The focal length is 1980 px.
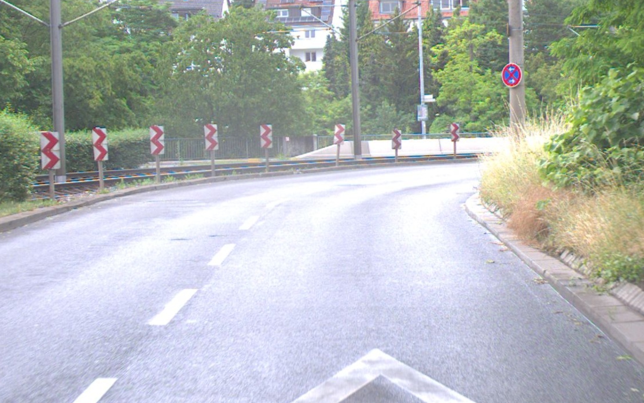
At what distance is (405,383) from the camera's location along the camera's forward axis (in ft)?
39.2

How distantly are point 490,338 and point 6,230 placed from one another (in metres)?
13.1

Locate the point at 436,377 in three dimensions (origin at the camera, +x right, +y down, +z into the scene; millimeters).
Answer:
(693, 1057, 12022)

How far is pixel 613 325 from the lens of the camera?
1440 centimetres

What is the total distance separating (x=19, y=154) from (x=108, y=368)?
20281mm

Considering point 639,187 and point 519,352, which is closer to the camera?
point 519,352

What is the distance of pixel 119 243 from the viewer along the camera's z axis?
25.2 metres

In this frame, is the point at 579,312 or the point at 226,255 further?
the point at 226,255

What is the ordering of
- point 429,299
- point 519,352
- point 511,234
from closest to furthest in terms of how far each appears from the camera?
point 519,352
point 429,299
point 511,234

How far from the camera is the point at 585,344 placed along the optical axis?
1379 cm

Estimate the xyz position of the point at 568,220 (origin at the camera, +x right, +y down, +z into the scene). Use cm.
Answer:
(258, 20, 2072)

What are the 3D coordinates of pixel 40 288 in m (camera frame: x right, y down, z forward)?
(-2.61, 0.80, 18.46)

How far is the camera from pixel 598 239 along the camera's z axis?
18.4 metres

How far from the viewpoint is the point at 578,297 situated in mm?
16800

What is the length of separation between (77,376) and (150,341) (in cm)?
185

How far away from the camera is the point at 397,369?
12.6 m

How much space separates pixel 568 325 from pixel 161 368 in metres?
3.92

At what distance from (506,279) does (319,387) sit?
7874 mm

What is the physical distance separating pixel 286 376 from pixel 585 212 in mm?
8723

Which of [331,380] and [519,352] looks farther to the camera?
[519,352]

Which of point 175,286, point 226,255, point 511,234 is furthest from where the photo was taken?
point 511,234

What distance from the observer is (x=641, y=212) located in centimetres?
1738

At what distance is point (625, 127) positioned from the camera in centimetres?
2071
